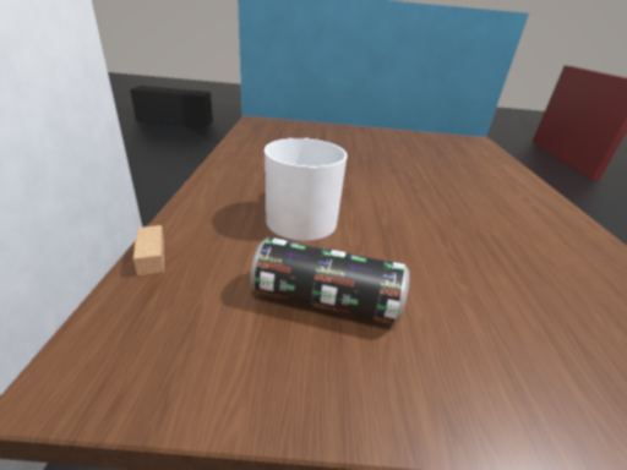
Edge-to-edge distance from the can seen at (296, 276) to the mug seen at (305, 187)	63 mm
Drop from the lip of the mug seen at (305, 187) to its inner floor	92 mm
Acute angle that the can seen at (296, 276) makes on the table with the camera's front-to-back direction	79°
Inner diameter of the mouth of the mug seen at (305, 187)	91 mm
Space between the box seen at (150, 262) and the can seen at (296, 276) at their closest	97 mm
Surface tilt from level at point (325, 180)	89°
